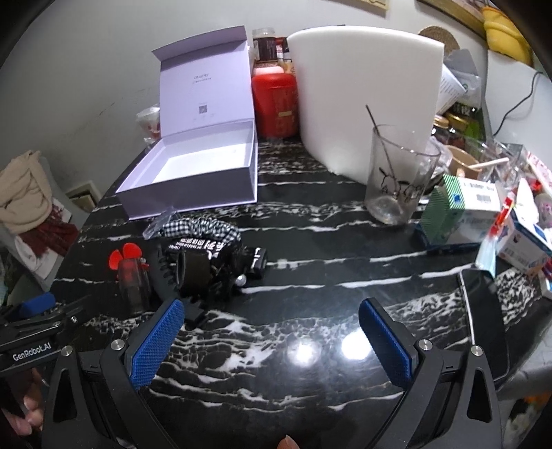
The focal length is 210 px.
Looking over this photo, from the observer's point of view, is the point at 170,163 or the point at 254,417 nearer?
the point at 254,417

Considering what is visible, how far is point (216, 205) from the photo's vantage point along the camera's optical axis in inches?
11.93

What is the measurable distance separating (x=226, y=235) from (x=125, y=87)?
28.76 inches

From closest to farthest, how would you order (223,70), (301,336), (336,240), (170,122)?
(301,336) < (336,240) < (223,70) < (170,122)

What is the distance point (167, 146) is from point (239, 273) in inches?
16.02

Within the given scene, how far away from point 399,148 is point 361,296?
15.3 centimetres

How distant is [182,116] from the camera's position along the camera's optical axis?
401mm

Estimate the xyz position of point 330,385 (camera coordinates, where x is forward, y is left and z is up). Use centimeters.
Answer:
(13.8, -4.8, -12.2)

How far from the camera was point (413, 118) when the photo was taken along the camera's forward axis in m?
0.198

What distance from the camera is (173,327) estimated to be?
9.5 cm

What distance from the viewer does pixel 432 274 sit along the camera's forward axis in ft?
0.630

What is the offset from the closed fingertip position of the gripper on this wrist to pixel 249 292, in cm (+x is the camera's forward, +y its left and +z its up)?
(7.7, 2.3, -2.0)

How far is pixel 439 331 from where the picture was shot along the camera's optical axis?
0.485ft

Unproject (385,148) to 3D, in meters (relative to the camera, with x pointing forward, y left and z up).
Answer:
(0.185, -0.118, 0.091)

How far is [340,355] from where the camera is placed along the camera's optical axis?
0.155 m

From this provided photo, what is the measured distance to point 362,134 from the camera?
10.17 inches

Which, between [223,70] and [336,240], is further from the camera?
[223,70]

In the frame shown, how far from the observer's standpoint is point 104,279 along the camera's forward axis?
0.226 metres

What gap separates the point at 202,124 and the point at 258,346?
445 mm

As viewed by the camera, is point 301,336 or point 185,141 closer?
point 301,336

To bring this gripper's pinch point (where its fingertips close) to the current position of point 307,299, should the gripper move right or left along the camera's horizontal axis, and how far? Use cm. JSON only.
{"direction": "right", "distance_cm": 3.3}

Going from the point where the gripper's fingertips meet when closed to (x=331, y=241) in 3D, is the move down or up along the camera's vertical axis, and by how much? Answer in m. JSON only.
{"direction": "up", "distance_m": 0.030}

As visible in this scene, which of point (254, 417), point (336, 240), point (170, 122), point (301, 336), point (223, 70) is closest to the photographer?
point (254, 417)

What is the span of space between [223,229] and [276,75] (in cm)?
36.1

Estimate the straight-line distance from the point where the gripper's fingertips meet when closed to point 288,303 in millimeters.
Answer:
73

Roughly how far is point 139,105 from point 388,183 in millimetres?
785

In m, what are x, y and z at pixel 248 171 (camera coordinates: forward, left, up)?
(0.265, 0.031, 0.083)
